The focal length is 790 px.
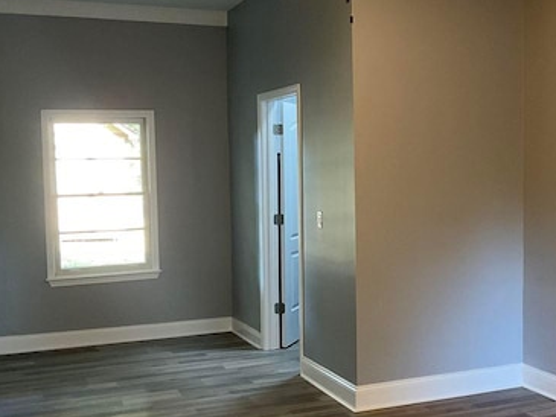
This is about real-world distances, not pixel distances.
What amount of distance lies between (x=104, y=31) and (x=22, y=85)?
2.64ft

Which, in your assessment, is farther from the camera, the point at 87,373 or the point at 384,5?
the point at 87,373

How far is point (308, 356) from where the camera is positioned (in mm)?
5431

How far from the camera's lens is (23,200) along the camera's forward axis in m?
6.54

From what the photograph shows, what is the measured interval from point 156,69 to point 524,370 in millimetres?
3897

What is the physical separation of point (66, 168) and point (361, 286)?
3.10 meters

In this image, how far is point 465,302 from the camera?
4.93 m

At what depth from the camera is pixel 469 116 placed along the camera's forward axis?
4.87 metres

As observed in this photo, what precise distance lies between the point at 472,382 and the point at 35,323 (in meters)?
3.61

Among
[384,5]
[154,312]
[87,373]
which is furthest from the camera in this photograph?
[154,312]

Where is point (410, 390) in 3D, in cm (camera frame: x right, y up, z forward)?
(82, -112, 483)

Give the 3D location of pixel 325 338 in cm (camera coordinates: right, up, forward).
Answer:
(31, -85, 515)

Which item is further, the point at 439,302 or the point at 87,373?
the point at 87,373

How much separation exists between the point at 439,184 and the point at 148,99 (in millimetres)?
3011

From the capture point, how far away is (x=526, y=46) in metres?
4.95

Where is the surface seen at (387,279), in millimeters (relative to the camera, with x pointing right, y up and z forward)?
(664, -429, 4750)

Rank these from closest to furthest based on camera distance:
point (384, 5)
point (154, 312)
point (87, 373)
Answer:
point (384, 5)
point (87, 373)
point (154, 312)

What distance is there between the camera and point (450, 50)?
15.7ft

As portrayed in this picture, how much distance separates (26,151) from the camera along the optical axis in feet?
21.4

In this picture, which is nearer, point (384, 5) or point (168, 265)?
point (384, 5)

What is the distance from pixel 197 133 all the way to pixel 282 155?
1041 millimetres

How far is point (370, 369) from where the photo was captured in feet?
15.6

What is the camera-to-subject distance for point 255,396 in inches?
201
